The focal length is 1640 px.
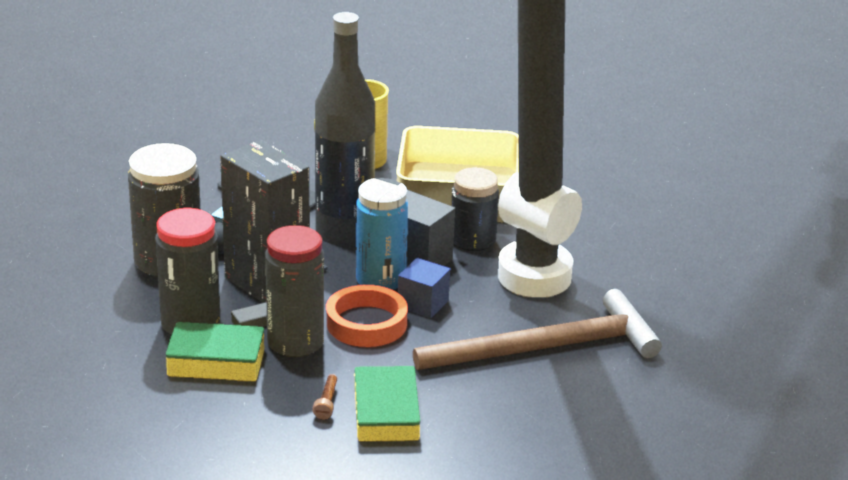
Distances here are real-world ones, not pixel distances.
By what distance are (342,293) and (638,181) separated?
0.526 meters

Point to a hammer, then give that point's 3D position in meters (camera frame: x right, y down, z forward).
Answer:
(547, 337), at (0.144, 0.114, 1.907)

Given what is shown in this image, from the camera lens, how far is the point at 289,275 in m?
1.827

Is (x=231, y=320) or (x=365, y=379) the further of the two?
(x=231, y=320)

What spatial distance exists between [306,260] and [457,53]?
0.884 m

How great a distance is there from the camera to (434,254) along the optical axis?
2.043m

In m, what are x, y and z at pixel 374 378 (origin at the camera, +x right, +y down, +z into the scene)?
(-0.055, 0.154, 1.816)

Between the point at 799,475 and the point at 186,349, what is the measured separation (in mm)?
687

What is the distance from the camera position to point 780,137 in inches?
94.81

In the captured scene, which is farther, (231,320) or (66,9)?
(66,9)

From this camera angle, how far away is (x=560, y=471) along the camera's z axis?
1729 millimetres

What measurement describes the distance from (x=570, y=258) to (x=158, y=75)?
2.680 ft

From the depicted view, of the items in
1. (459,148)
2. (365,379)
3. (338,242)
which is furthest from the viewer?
(459,148)

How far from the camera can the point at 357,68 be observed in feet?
6.605

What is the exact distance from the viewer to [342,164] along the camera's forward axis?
80.58 inches

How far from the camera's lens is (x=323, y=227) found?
2.106 meters

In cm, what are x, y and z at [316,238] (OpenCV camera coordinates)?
(-12.1, -0.2, 184.3)

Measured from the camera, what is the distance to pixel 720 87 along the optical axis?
2.548 meters

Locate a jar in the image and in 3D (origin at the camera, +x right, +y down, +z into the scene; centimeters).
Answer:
[381, 233], at (-5.1, -0.8, 196.4)
